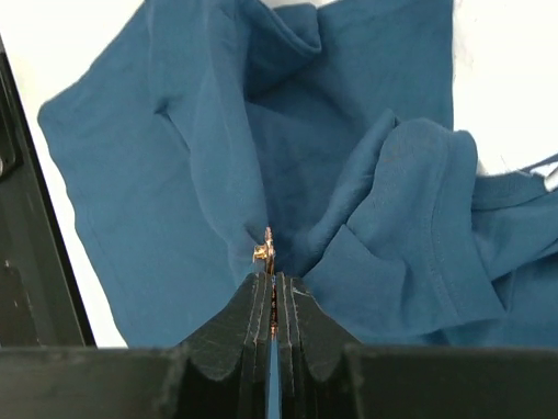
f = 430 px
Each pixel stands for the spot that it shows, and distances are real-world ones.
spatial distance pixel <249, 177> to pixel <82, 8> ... 31.7 centimetres.
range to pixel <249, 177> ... 20.4 centimetres.
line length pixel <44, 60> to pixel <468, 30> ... 39.7 centimetres.
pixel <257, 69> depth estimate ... 27.2 centimetres.
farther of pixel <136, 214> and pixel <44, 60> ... Pixel <44, 60>.
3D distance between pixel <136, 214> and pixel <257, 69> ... 16.9 centimetres.
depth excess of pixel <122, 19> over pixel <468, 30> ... 13.5 centimetres.
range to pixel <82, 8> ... 40.5 centimetres.
